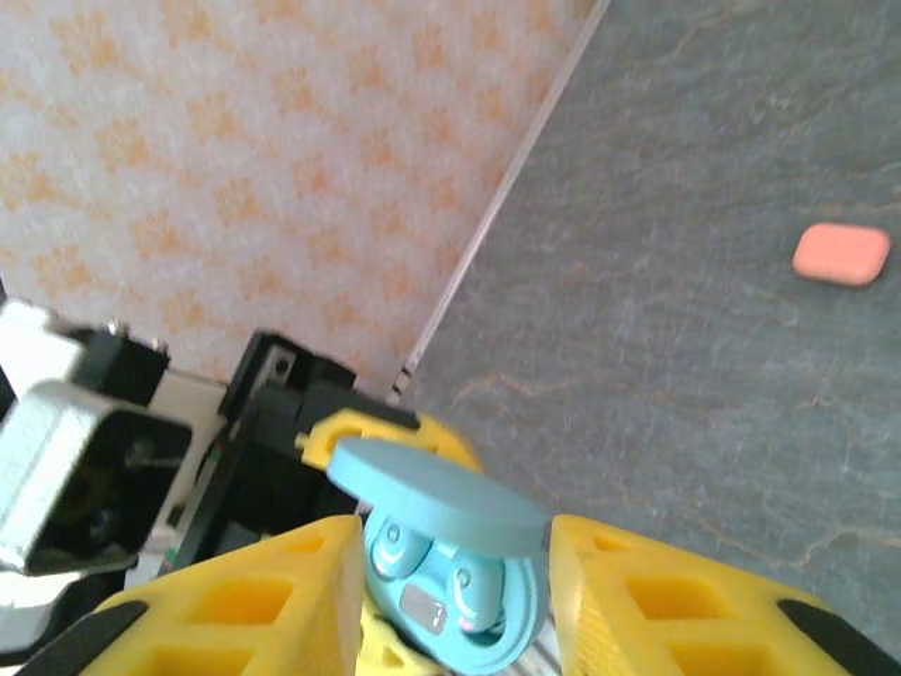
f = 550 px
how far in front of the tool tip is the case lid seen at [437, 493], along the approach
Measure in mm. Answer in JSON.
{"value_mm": 26}
